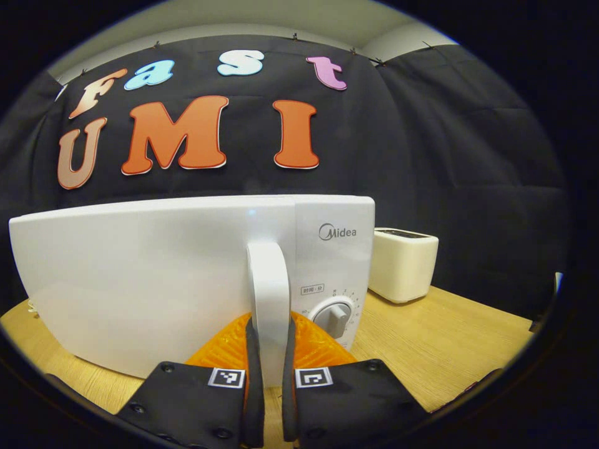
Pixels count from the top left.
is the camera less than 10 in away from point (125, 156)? no
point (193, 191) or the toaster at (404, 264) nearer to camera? Point (193, 191) and the toaster at (404, 264) differ in depth, and the closer of them is the toaster at (404, 264).
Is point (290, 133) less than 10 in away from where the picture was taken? no
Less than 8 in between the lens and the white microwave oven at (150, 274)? yes
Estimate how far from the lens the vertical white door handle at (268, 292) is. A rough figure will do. The distance from the camera to the vertical white door handle at (268, 292) comes out to 4 in.
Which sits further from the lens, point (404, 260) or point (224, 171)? Comparing point (404, 260) and point (224, 171), the more distant object is point (224, 171).
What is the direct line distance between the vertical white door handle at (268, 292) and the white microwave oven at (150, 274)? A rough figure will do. The estimated distance from the white microwave oven at (150, 274) to the vertical white door handle at (268, 292) is 3 in.
